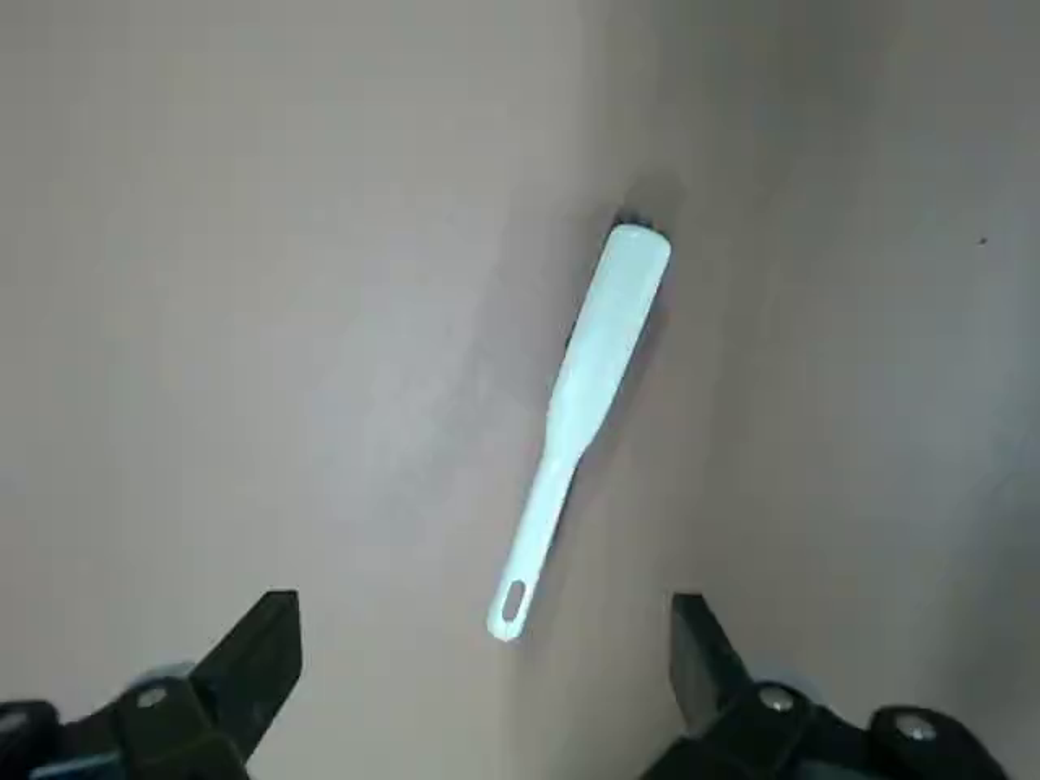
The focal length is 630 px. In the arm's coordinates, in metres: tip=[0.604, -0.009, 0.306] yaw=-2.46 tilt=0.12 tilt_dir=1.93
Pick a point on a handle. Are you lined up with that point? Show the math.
Handle: pixel (550, 486)
Going straight down, the gripper lands at: (534, 367)
Gap right in the image ≈ 0.012 m
Gap up in the image ≈ -0.070 m
Image right, in the arm's axes = (cos(yaw), sin(yaw)) = (cos(-2.46), sin(-2.46)) = (-0.777, -0.630)
Image up, in the arm's axes = (-sin(yaw), cos(yaw)) = (0.630, -0.777)
Move = gap right × image right + gap up × image up = 0.012 × (-0.777, -0.630) + (-0.070) × (0.630, -0.777) = (-0.053, 0.047) m
Target = tip + move = (0.604, -0.009) + (-0.053, 0.047) = (0.551, 0.038) m
Distance to move = √((-0.053)² + 0.047²) = 0.071 m
Lined up (within 0.02 m)? 0.071 ≥ 0.02, so no
